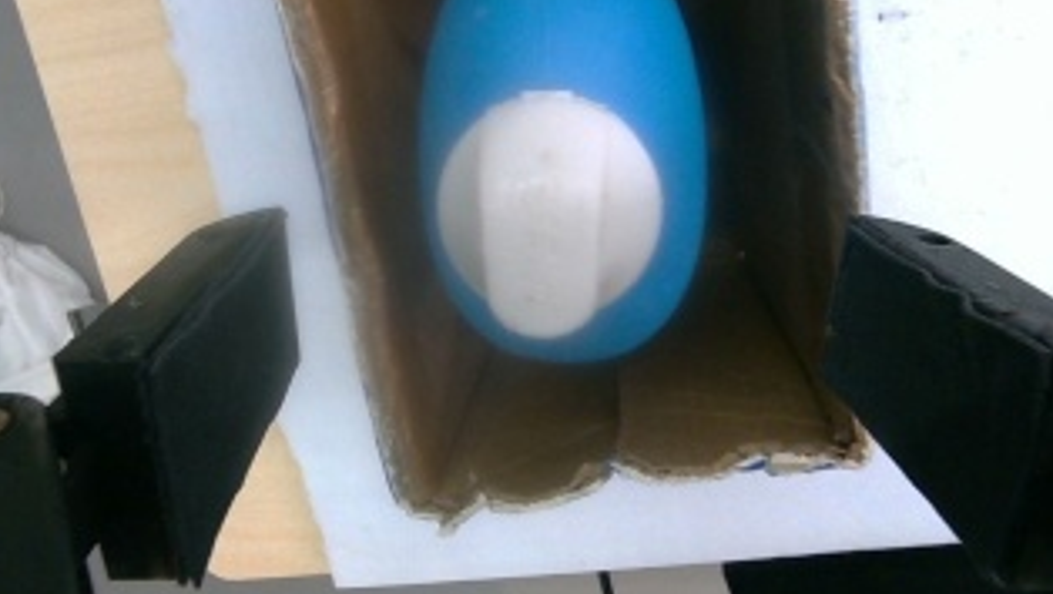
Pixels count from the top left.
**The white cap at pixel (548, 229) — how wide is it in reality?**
32 millimeters.

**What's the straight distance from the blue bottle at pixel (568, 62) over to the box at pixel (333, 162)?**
52 millimeters.

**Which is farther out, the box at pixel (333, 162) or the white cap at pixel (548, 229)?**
The box.

